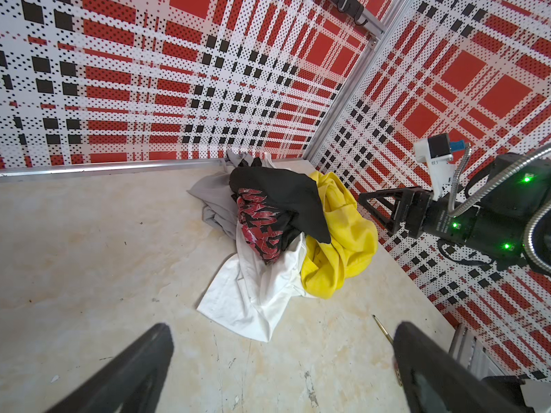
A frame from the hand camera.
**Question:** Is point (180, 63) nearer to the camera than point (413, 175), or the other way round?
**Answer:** point (180, 63)

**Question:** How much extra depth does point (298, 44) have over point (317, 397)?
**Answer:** 7.8in

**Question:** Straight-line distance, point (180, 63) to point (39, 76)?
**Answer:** 8.7in

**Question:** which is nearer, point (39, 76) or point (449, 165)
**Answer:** point (449, 165)

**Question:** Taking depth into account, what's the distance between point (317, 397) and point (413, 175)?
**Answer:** 24.6in

